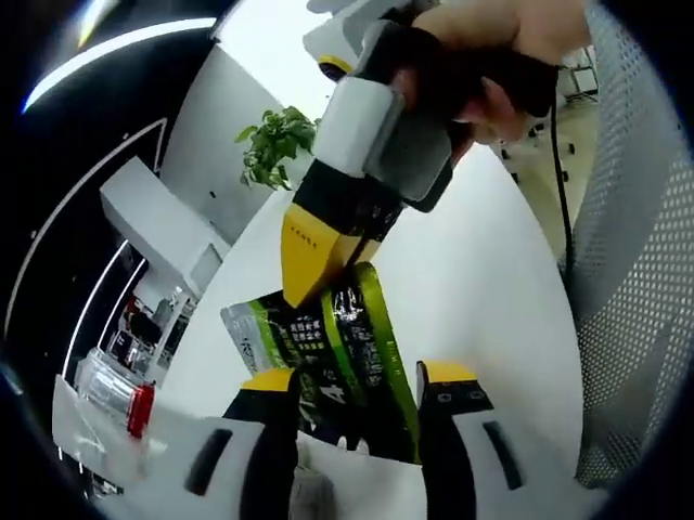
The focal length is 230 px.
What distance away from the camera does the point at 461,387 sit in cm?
7.7

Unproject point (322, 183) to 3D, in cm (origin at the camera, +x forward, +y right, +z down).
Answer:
(7.5, -1.0, -2.6)

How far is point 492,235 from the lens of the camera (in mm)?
149

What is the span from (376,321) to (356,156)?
6.1 cm

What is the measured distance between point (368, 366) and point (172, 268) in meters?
2.858

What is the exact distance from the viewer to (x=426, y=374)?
9.0 cm

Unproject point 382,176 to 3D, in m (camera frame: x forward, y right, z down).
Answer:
(0.068, 0.009, -0.026)

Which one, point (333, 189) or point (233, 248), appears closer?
point (333, 189)

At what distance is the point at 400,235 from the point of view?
22.5 cm

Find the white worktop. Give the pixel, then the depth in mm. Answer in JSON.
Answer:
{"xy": [488, 294], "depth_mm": 126}

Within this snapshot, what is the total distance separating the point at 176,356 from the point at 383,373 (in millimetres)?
964

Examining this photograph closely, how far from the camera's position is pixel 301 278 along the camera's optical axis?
0.300 ft

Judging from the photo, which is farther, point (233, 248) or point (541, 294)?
point (233, 248)

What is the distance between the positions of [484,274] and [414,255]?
0.070m

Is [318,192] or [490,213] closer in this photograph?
[318,192]

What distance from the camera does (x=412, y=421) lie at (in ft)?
0.277

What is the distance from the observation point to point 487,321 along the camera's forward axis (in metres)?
0.116

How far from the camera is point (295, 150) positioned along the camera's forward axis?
0.751 metres

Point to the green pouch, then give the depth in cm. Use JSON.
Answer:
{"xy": [358, 348], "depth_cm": 9.1}

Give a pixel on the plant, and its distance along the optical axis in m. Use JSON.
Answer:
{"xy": [277, 141], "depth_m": 0.693}
